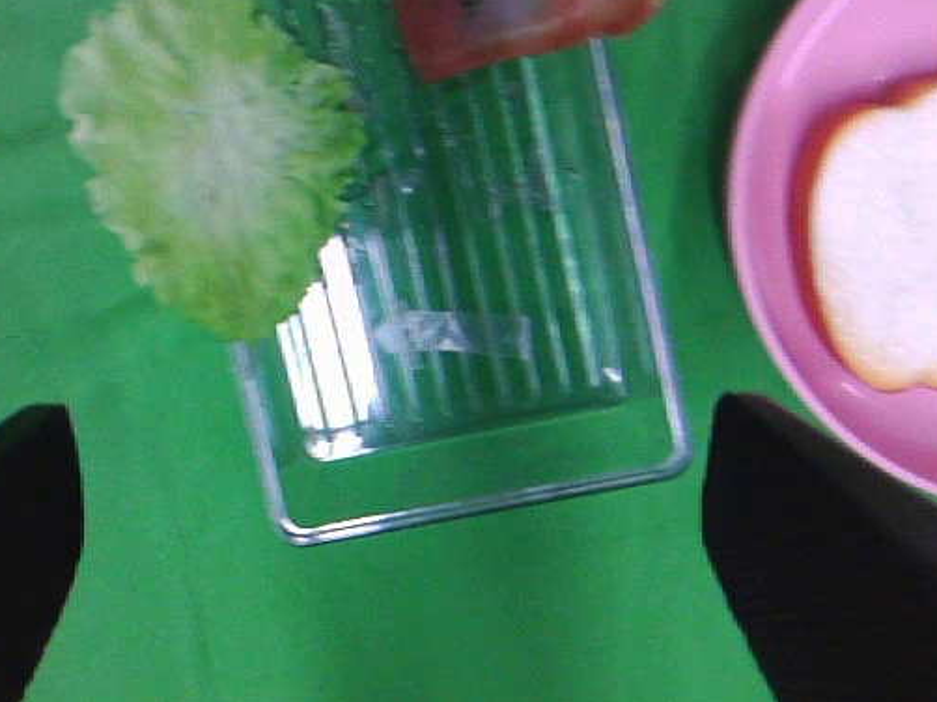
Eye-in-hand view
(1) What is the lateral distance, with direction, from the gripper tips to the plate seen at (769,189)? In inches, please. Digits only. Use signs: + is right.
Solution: 5.2
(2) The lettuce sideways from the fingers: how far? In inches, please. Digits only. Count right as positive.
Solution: -2.1
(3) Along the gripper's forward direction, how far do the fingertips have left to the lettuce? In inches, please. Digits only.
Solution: 6.7
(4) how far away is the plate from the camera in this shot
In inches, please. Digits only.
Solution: 12.4
